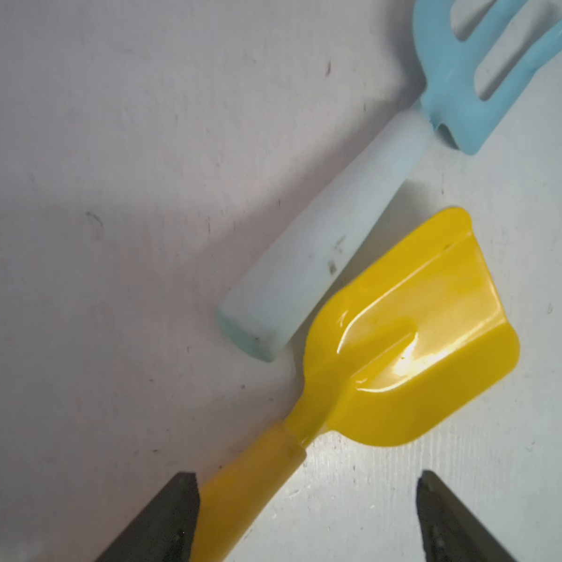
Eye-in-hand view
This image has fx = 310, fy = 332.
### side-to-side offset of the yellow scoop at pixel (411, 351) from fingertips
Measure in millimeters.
right 49

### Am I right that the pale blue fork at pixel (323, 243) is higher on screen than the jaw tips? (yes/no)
Yes.

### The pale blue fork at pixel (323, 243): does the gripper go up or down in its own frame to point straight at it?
up

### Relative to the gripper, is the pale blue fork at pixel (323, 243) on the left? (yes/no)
No.

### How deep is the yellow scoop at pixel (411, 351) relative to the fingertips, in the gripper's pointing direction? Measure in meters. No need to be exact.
0.04

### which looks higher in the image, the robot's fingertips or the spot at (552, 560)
The robot's fingertips.

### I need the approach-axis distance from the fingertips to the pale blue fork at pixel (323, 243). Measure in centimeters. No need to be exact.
4

